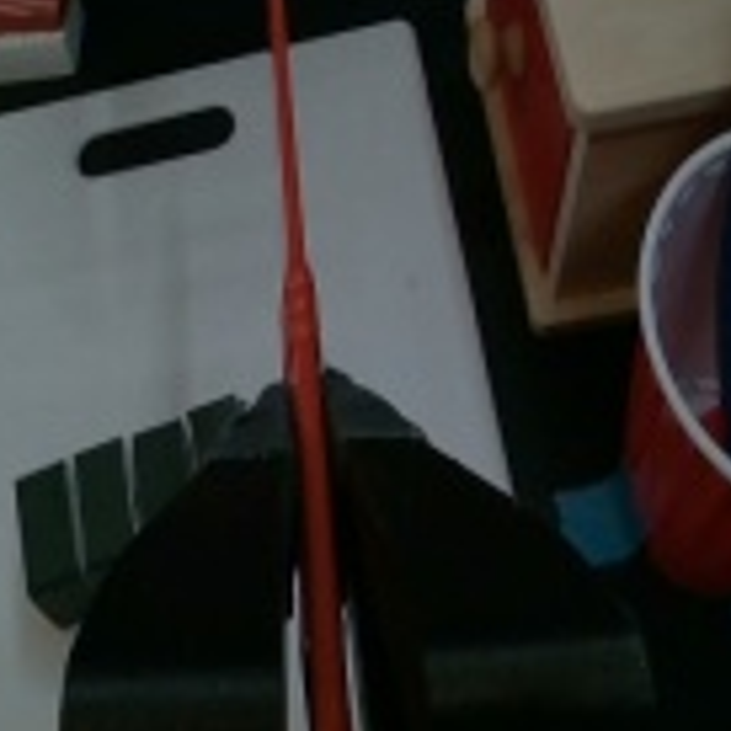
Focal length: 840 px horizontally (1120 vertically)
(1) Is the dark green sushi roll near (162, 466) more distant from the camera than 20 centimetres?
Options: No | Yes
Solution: Yes
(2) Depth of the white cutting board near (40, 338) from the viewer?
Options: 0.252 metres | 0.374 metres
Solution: 0.374 metres
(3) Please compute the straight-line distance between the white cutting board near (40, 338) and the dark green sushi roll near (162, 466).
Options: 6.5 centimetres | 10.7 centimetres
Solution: 10.7 centimetres
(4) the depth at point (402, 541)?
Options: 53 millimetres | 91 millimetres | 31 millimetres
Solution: 91 millimetres
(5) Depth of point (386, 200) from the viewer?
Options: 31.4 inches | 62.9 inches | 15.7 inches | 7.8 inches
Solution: 15.7 inches
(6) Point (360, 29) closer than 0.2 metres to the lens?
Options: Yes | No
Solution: No
